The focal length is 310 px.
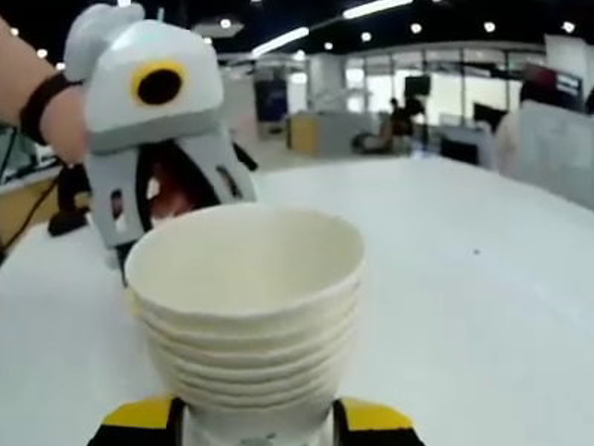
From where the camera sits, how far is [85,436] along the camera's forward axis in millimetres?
116

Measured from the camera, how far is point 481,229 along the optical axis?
1.342 ft

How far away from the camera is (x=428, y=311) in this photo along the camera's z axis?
0.777 ft

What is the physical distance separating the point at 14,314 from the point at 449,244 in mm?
500

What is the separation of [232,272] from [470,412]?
0.525 ft

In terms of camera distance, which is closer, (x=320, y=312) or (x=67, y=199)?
(x=320, y=312)

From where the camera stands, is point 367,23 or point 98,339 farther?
point 367,23

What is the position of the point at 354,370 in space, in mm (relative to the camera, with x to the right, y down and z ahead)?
(38, 91, 181)

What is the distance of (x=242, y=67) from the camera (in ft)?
18.331

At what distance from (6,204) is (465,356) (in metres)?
2.210

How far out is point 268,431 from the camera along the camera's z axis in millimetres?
84

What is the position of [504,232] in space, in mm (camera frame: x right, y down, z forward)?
(315, 4, 403)

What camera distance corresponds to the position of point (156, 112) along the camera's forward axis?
14.8cm

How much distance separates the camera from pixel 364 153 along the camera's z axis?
5.288 m

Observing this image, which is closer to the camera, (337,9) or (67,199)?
(67,199)

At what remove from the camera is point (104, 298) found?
0.826 ft

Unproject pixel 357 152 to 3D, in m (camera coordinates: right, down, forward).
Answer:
(1.054, -1.228, 5.319)

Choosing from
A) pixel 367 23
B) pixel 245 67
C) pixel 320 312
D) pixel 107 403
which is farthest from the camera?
pixel 245 67

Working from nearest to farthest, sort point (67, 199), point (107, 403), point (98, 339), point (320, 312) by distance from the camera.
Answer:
point (320, 312)
point (107, 403)
point (67, 199)
point (98, 339)

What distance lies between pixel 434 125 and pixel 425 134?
241 mm

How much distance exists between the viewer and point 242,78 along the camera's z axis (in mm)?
5662

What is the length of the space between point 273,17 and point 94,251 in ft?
18.262

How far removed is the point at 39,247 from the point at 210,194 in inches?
15.95
